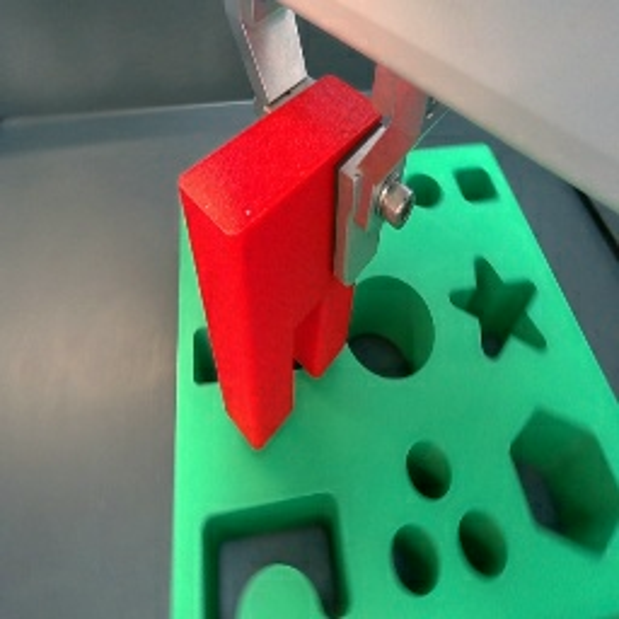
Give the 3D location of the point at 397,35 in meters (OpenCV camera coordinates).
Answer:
(0.020, -0.042, 0.077)

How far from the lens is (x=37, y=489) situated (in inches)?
8.60

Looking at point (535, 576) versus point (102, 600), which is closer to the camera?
point (535, 576)

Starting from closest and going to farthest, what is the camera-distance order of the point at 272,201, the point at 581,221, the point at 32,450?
the point at 272,201 < the point at 32,450 < the point at 581,221

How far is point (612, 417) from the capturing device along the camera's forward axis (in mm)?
195

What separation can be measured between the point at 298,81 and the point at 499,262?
17.2 cm

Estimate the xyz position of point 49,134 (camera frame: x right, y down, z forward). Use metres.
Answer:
(-0.241, -0.125, 0.356)

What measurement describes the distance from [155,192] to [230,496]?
0.750ft

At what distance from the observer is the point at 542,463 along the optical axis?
8.59 inches

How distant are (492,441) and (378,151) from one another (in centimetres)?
13.6

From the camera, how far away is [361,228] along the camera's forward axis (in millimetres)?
122

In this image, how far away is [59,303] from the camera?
0.900 ft

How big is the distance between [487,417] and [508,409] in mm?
13

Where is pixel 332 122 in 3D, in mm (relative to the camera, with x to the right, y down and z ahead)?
(9, -43, 115)

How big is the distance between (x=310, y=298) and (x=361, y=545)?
0.089 m

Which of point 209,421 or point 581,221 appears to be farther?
point 581,221

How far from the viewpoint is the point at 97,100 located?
0.364 metres

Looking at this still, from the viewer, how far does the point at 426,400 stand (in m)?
0.196

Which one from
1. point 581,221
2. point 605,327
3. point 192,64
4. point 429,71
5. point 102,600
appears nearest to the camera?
point 429,71

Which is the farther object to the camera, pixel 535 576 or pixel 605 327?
pixel 605 327

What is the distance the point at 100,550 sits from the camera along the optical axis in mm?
206

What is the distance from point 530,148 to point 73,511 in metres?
0.251

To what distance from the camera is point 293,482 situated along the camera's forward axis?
177 mm
